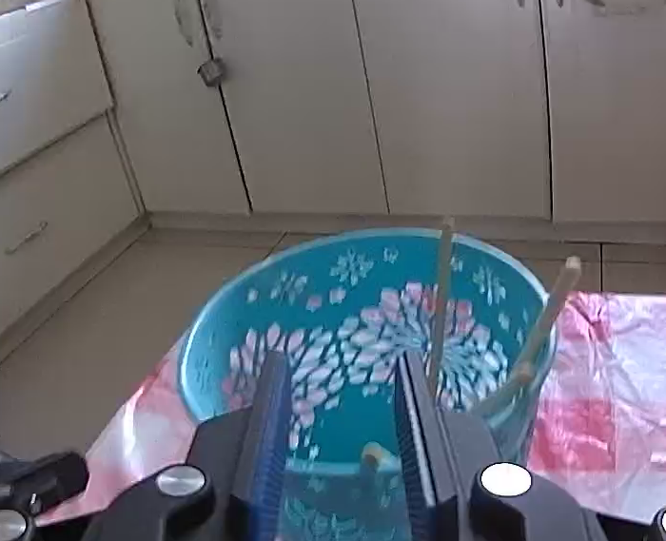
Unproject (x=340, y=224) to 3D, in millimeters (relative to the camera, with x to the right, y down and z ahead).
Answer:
(17, -110, 1412)

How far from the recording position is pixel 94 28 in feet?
4.362

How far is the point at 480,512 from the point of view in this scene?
7.7 cm

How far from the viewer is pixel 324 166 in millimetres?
1334

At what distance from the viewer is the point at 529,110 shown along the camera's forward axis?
1069 mm

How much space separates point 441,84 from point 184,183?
75.2 centimetres

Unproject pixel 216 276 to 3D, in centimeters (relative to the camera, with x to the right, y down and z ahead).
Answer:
(-28.3, 1.6, 140.8)

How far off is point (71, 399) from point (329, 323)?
40.04 inches

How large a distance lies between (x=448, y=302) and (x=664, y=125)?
96.7 centimetres

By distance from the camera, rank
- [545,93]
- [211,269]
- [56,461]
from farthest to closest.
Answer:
1. [211,269]
2. [545,93]
3. [56,461]

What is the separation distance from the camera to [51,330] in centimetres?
133.6

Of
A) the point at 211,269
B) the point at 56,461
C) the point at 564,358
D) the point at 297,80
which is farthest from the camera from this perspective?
the point at 211,269

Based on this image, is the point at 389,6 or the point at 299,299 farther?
the point at 389,6

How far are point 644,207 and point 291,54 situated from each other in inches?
32.15

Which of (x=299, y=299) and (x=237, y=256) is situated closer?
(x=299, y=299)

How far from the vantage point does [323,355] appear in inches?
10.88

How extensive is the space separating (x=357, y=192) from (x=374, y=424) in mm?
1076

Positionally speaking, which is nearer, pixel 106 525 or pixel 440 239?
pixel 106 525

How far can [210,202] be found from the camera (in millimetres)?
1528

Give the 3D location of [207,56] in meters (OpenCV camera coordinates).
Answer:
(-0.292, -0.490, 1.267)

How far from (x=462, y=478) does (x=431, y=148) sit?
1.171 metres

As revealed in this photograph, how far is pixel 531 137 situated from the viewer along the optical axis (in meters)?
1.100

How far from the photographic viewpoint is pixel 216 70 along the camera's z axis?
4.119ft
